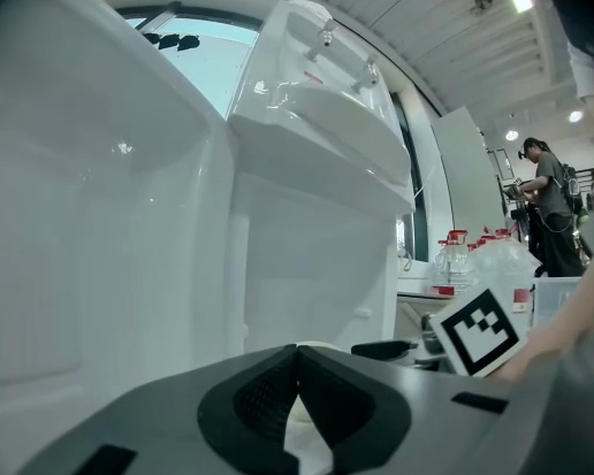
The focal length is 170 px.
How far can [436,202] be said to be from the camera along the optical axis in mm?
1367

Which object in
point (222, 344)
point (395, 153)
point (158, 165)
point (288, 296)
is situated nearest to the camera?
point (158, 165)

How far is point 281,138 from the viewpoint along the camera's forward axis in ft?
0.44

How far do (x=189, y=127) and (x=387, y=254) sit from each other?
0.991ft

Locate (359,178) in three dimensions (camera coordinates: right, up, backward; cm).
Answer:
(7.0, 6.7, -18.8)

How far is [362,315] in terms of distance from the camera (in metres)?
0.29

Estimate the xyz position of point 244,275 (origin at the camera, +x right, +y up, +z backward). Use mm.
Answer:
(-45, -32, -142)

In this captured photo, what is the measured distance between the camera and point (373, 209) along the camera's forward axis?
24.9cm

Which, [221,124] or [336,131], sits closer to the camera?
[221,124]

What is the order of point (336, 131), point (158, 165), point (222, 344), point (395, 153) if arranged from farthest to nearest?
point (395, 153)
point (336, 131)
point (222, 344)
point (158, 165)

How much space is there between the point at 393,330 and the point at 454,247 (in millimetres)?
816

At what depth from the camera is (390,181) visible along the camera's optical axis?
213mm

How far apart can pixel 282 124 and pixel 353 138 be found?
0.08m

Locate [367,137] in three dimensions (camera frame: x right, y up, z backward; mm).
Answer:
(74, 107, -167)

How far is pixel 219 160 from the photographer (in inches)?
4.45

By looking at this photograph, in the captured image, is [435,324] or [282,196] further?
[282,196]

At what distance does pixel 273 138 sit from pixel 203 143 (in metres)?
0.06

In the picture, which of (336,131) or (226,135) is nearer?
(226,135)

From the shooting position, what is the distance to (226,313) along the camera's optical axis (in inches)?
4.96

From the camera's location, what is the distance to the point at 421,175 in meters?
1.52

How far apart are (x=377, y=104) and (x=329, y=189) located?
259 mm

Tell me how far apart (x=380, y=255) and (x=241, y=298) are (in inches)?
9.47

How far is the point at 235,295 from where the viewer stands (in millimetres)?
134
